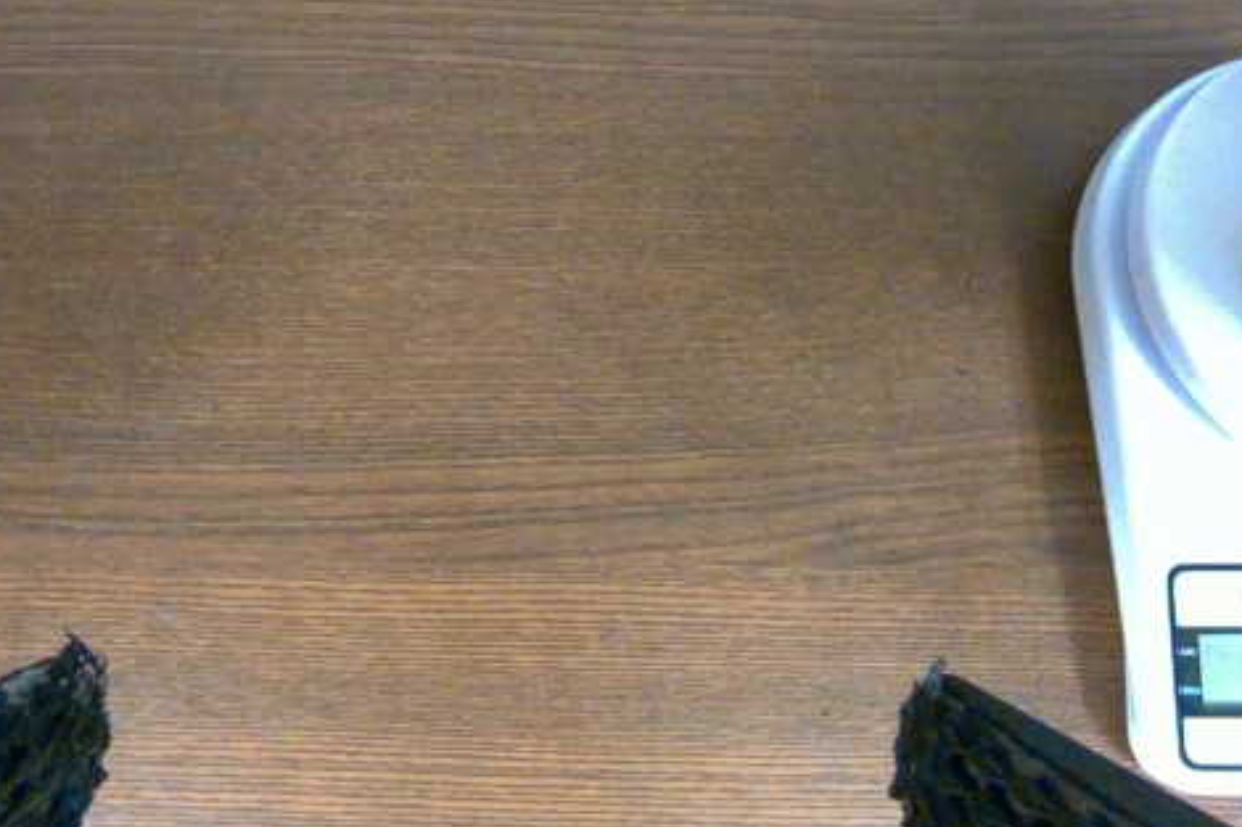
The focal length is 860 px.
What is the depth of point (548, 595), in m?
0.260
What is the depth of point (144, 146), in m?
0.297
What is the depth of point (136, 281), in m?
0.286
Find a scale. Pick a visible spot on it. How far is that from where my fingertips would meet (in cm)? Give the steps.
Where the fingertips would meet: at (508, 715), depth ~ 9.5 cm
Scale: at (1222, 413), depth ~ 23.9 cm
Forward = object depth - fingertip depth = 23.9 - 9.5 = 14.4 cm
Right of the fingertips ~ 20.0 cm
Down from the fingertips ~ -3.3 cm
Total distance = sqrt(forward**2 + right**2 + down**2) = sqrt(14.4**2 + 20.0**2 + (-3.3)**2) = 24.9 cm
